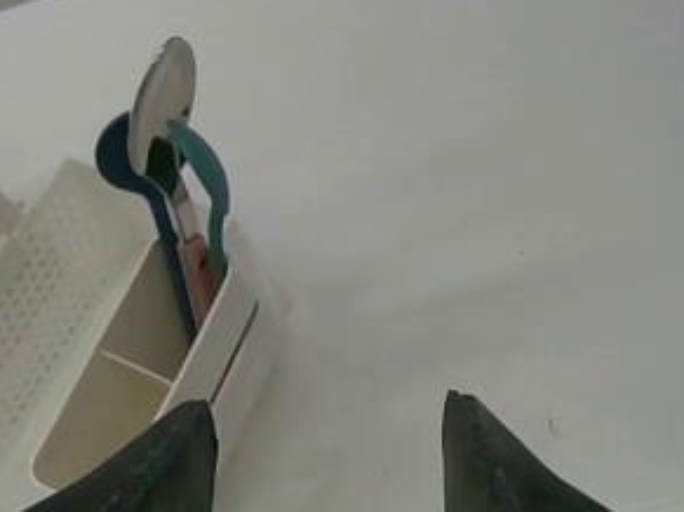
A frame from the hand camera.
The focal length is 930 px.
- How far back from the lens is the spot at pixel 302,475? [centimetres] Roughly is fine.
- about 51 centimetres
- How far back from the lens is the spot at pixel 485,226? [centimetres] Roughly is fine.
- about 56 centimetres
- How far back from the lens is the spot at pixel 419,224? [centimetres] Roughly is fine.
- about 57 centimetres
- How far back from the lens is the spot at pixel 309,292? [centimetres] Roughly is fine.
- about 57 centimetres
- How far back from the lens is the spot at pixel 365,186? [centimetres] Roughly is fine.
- about 59 centimetres
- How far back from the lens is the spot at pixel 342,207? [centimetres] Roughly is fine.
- about 59 centimetres
